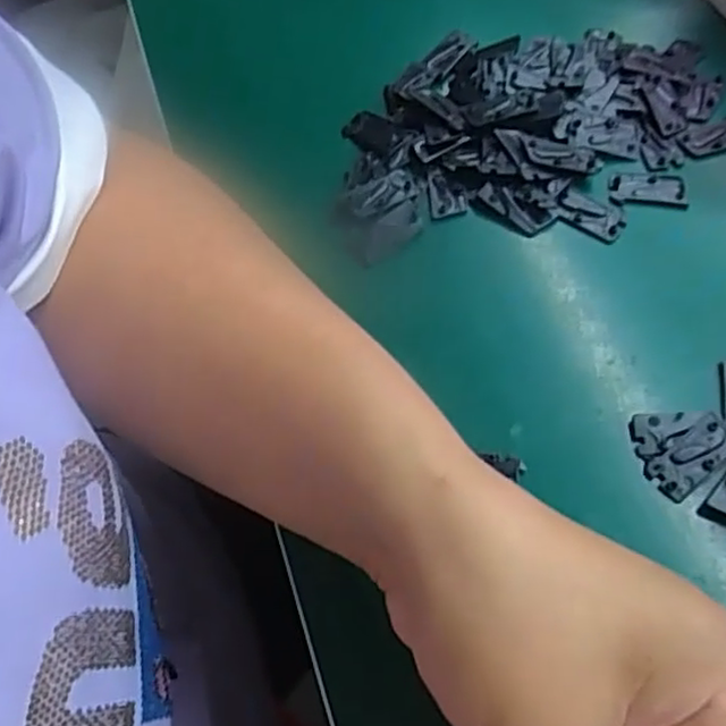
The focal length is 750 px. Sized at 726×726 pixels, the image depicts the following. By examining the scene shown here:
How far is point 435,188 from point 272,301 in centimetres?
14.0

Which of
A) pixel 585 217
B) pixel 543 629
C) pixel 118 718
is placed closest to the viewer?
pixel 543 629

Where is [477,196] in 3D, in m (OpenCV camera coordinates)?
(0.053, -0.077, 0.347)

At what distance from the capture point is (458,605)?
18.5 cm

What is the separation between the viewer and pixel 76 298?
25.7 cm

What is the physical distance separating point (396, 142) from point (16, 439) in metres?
0.239

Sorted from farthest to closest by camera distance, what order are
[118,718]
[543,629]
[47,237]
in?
1. [47,237]
2. [118,718]
3. [543,629]

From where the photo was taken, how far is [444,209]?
0.345 meters

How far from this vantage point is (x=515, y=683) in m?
0.178

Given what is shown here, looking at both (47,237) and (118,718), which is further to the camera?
(47,237)

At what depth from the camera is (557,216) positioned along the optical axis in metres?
0.340

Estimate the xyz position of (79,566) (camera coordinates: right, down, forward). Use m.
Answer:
(-0.075, 0.054, 0.199)

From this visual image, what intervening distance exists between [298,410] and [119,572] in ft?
0.230

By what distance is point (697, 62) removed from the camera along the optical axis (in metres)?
0.375

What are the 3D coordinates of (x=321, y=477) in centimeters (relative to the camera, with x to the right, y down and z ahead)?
(-1.2, 3.3, 21.9)

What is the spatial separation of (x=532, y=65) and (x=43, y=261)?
0.255 metres

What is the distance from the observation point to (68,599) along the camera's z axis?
194 millimetres

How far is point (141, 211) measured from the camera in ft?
0.862

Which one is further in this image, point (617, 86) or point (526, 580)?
point (617, 86)

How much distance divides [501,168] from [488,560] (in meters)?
0.209

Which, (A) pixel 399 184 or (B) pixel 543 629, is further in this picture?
(A) pixel 399 184

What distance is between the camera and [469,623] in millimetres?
183
